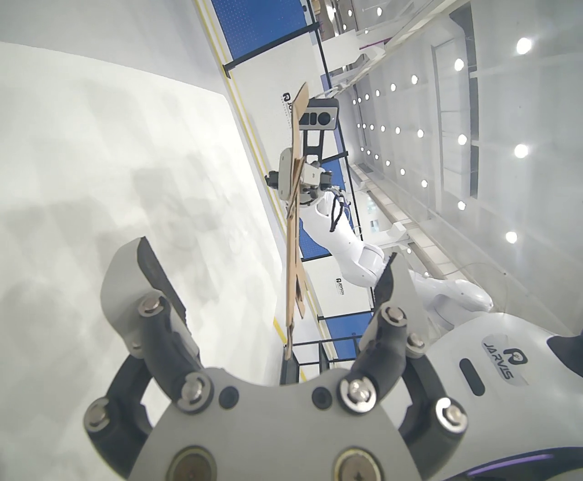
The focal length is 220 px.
**So which is further, the spot at (183,40) or the spot at (412,220)? Answer in a sentence.**
The spot at (412,220) is more distant.

**So which is further, the spot at (257,57) or the spot at (146,176)? Answer in a sentence.**
The spot at (257,57) is more distant.

**So which is further, the spot at (329,310) or the spot at (439,204)? Answer in a sentence.**
The spot at (439,204) is more distant.

**What's the distance between the spot at (183,40) and the spot at (146,176)? Answer in a sentence.**
I'd say 2.30 meters.

**If I drew a straight line from the spot at (412,220) to the spot at (329,310), how long would it be? Tell me briefly.**
Roughly 3.62 meters in a straight line.

